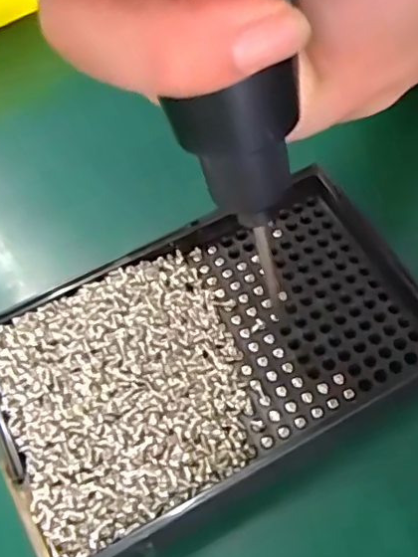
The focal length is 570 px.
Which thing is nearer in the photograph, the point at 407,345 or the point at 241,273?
the point at 407,345

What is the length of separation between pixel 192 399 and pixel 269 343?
1.27 inches

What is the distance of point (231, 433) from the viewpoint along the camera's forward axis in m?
0.173

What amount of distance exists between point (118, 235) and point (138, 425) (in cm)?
23.1

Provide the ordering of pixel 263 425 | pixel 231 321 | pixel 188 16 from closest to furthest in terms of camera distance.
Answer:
pixel 188 16 → pixel 263 425 → pixel 231 321

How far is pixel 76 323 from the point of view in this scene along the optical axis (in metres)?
0.193

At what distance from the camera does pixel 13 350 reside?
0.630ft

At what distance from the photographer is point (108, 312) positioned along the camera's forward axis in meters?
0.193

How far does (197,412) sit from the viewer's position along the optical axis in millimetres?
174

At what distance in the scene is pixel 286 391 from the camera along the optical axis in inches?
7.09

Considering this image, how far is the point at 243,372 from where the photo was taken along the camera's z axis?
18.6 cm

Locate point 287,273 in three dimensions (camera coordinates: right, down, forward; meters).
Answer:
(0.028, -0.002, 0.204)

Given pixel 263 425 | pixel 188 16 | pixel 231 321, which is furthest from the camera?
pixel 231 321

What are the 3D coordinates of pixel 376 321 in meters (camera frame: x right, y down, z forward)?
(0.057, 0.015, 0.189)

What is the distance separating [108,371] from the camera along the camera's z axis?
0.593 ft

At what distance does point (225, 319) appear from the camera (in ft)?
0.644

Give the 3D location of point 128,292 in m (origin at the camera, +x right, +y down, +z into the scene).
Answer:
(-0.026, 0.006, 0.199)

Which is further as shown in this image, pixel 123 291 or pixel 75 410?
pixel 123 291

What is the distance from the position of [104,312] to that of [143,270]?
2.1 cm

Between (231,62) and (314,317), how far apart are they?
109 millimetres

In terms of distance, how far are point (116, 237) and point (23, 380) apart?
21.2cm

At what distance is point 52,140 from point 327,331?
230 millimetres
